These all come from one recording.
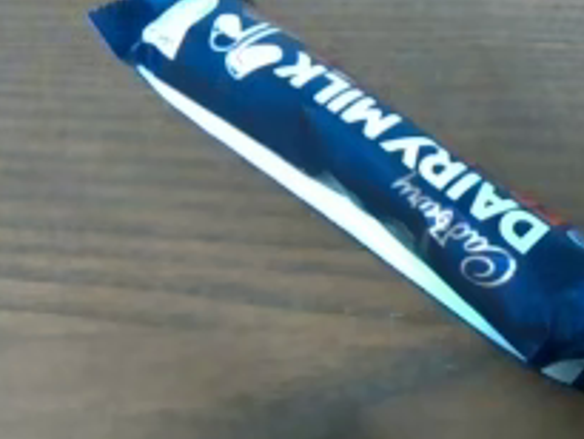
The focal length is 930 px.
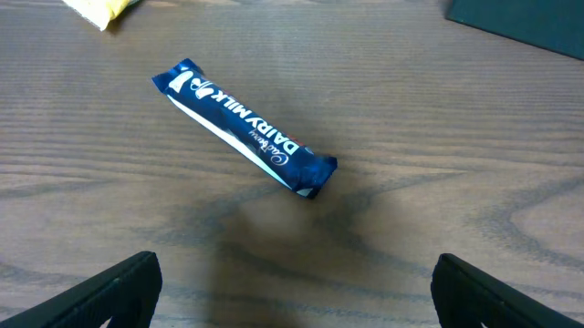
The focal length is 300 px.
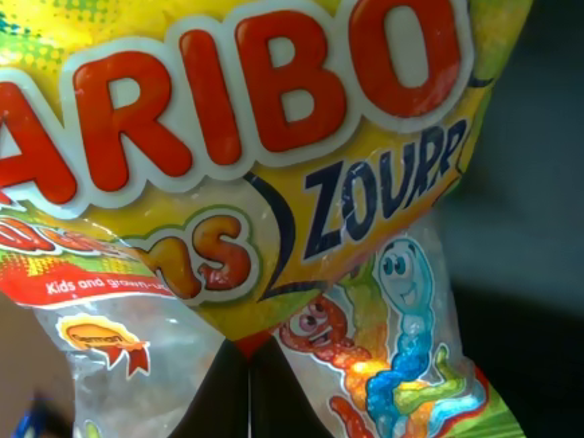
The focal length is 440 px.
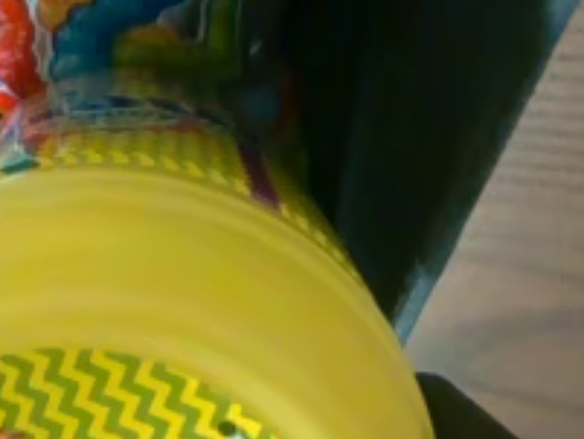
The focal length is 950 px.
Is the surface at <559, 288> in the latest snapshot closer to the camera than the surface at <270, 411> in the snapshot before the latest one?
no
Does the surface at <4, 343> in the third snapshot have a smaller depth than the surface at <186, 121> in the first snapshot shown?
no
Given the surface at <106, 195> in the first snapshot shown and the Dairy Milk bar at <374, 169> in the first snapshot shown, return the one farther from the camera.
the surface at <106, 195> in the first snapshot shown
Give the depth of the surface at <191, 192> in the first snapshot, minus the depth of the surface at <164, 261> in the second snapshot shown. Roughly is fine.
51 mm
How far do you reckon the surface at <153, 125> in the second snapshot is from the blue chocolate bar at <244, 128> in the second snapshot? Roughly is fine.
approx. 81 mm
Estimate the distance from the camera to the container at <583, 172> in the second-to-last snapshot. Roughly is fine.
approx. 201 mm
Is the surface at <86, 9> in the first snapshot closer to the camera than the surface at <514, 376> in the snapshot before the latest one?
no
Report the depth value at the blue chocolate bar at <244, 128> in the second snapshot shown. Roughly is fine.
approx. 200 mm
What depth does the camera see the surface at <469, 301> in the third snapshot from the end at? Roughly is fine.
approx. 77 mm
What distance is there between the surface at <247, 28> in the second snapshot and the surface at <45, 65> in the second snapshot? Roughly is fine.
approx. 177 mm
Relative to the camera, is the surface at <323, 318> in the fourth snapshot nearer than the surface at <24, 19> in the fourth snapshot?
yes
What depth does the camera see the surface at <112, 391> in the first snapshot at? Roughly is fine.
approx. 219 mm
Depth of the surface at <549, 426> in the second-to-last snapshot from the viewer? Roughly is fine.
approx. 219 mm
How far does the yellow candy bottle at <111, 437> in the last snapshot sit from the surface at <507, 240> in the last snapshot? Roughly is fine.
approx. 172 mm
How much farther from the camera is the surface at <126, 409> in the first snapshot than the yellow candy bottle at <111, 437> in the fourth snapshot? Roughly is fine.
150 mm
